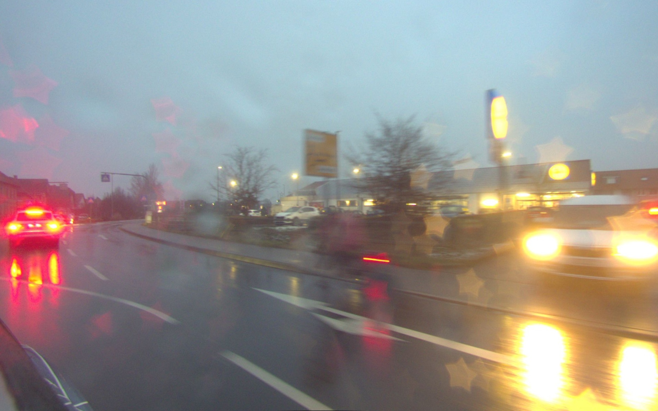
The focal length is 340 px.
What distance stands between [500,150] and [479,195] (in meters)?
31.8

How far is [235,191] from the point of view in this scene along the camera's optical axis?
29732mm

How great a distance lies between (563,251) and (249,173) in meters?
27.6

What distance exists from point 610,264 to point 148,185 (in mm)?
44194

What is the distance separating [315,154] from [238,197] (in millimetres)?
20418

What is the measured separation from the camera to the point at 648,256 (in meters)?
5.65

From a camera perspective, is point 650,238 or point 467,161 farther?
point 467,161

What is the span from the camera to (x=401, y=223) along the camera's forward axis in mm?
9651

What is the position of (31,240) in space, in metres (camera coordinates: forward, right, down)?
(15.10, -12.92, 1.56)

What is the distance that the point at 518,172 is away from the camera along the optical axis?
43.1 feet

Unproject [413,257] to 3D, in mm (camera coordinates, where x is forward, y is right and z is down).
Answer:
(9359, 2447, 1417)

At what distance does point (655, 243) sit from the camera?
19.0ft

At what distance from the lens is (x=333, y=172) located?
11.7m

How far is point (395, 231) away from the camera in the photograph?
17.7 metres

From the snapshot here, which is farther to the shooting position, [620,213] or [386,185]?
[386,185]

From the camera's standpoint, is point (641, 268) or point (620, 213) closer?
point (641, 268)

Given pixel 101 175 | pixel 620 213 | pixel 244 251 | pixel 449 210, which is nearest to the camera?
pixel 620 213

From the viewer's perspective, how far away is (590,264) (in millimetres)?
5915

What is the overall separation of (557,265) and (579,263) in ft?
1.21

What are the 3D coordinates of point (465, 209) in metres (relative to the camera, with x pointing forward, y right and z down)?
(9.15, 3.79, 0.12)

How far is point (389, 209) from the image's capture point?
18.0 m

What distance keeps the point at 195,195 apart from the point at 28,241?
5741cm

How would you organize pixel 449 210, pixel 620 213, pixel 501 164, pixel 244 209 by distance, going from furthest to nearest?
pixel 244 209 > pixel 449 210 > pixel 501 164 > pixel 620 213
